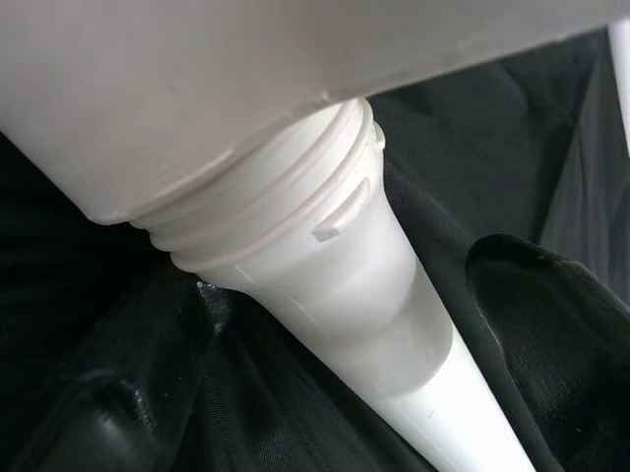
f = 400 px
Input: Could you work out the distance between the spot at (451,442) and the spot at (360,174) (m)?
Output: Estimated: 0.084 m.
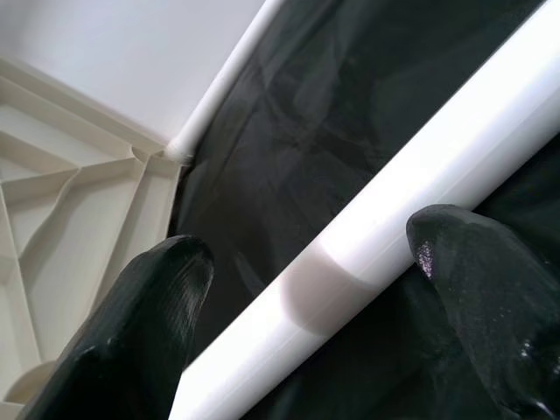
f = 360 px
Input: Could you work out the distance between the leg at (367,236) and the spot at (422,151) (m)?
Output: Estimated: 0.032 m.
